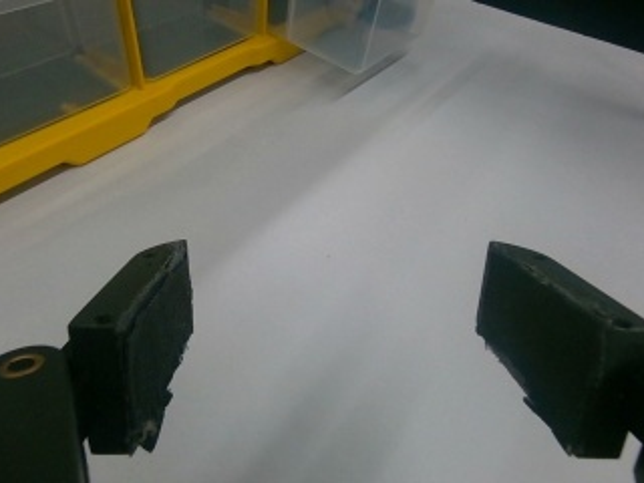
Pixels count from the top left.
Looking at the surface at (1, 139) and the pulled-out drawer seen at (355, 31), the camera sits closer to the surface at (1, 139).
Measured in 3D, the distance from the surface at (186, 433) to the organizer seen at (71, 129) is 18.5 cm.
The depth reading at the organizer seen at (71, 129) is 24.5 cm.
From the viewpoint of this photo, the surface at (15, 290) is 20.0 cm away.
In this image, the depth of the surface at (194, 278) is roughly 22.0 cm.
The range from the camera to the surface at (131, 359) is 6.8 cm.
